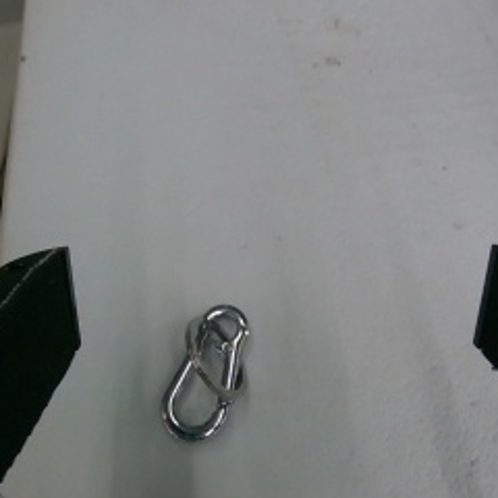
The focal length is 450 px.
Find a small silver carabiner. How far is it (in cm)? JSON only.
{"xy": [204, 328], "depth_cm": 16.6}
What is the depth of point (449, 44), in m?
0.254
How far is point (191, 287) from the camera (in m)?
0.177
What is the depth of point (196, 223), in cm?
19.0
